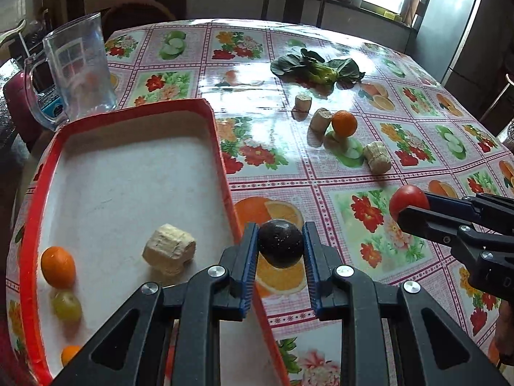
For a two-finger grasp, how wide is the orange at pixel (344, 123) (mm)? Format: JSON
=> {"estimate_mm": 34}
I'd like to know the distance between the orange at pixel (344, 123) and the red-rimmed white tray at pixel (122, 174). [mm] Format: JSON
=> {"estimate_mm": 259}
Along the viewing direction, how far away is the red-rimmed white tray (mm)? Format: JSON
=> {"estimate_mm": 188}
